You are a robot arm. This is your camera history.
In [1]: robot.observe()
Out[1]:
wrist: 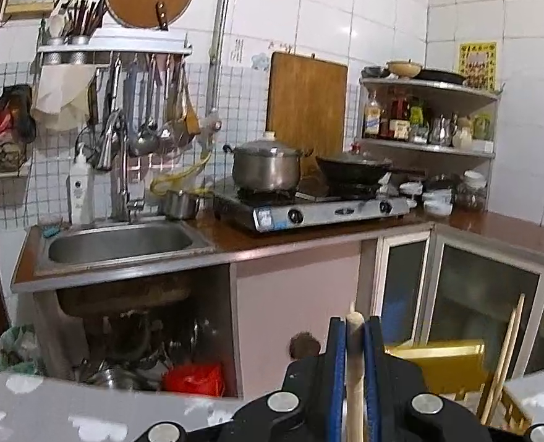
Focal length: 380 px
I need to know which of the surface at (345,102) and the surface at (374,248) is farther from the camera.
the surface at (345,102)

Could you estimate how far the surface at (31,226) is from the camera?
126 centimetres

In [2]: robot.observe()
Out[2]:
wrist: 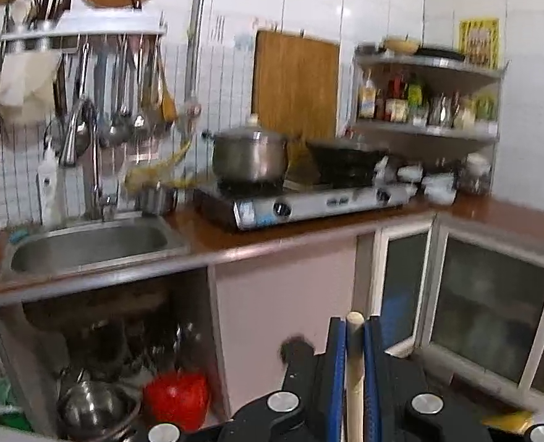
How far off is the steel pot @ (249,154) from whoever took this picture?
115 centimetres

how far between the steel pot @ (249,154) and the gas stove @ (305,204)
23 centimetres

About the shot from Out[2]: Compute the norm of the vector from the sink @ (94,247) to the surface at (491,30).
200 centimetres

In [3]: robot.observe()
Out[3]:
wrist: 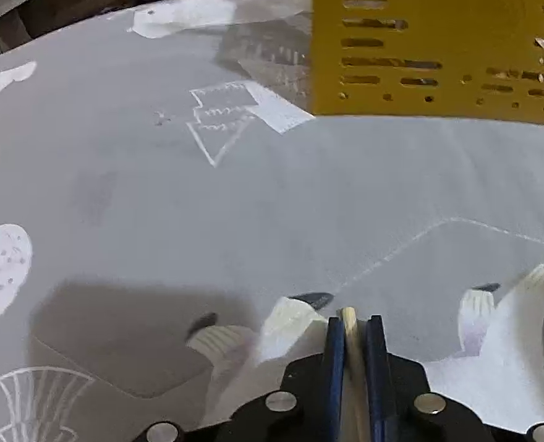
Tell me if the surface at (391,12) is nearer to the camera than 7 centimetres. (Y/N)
N

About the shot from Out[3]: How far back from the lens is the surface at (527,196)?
15 centimetres

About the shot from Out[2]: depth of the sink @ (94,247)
98 centimetres

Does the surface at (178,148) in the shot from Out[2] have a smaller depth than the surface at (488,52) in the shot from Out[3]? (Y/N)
N

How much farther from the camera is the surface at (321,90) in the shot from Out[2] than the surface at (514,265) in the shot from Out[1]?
46 centimetres

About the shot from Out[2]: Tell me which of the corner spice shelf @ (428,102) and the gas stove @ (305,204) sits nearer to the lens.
the gas stove

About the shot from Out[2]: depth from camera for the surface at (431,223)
139 centimetres

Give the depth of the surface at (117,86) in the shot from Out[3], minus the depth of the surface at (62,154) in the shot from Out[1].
-104 centimetres

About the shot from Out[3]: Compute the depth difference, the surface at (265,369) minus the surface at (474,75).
-4 centimetres

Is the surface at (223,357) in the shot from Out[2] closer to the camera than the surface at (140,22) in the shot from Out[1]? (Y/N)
Y

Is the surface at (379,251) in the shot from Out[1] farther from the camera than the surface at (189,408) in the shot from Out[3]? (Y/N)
Y

